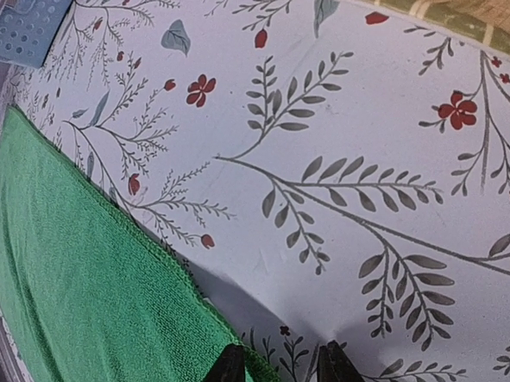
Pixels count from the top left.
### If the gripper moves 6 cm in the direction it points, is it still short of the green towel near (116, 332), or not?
no

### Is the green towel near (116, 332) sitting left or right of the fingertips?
left

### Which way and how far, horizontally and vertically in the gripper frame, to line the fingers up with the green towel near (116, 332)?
left by 9.6 cm / down by 4.2 cm

